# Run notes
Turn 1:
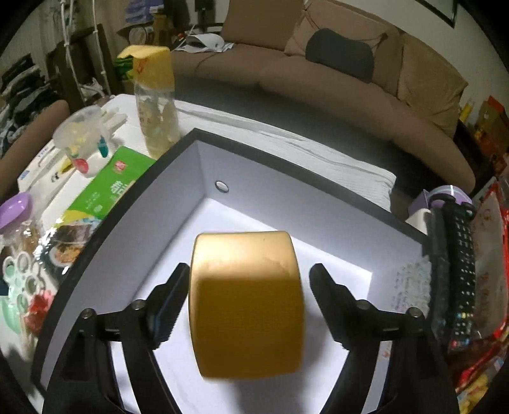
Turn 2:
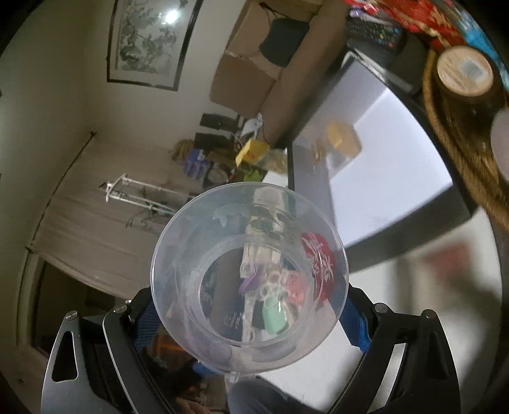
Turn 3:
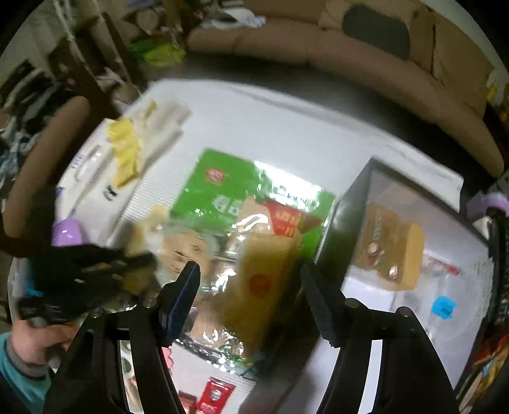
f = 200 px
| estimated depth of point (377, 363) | 7.0 in. |
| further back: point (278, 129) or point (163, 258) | Point (278, 129). |
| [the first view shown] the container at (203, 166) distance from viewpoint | 8.9 in. |
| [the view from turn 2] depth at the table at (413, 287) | 7.5 in. |
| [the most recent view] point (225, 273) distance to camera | 9.2 in. |
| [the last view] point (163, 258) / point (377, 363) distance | 13.0 in. |
